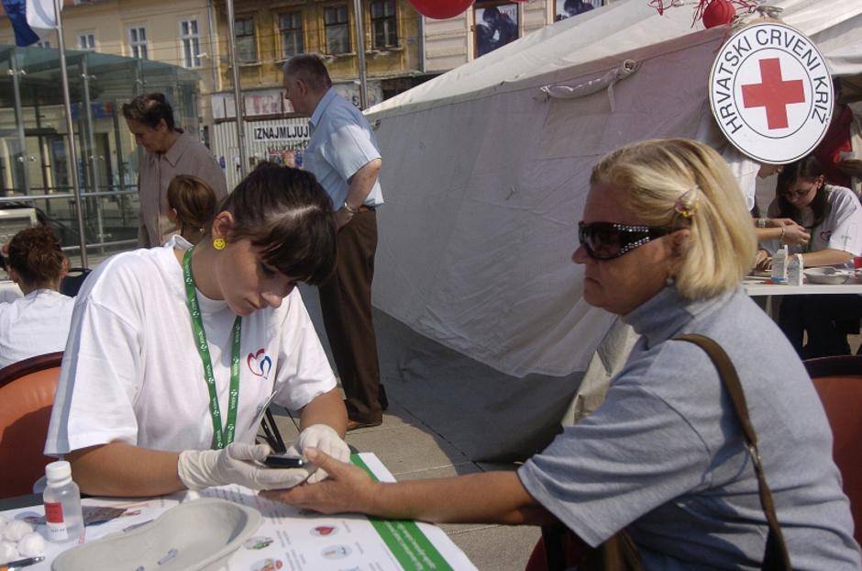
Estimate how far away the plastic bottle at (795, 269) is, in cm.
377.7
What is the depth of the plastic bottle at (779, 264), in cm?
378.7
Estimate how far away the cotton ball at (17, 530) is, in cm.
128.5
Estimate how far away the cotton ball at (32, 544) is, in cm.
124.2
